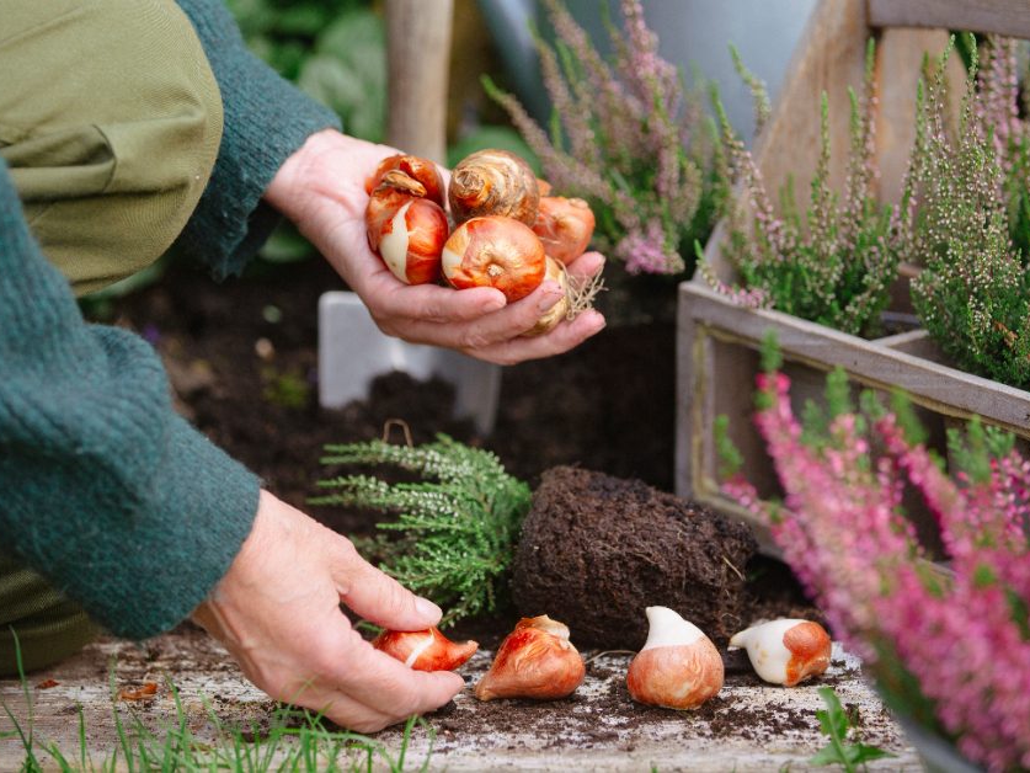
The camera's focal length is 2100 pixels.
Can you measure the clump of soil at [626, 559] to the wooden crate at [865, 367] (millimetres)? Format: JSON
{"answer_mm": 157}
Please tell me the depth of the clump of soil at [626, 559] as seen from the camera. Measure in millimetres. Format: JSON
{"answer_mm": 1035}
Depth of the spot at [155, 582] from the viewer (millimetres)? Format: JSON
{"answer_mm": 884}
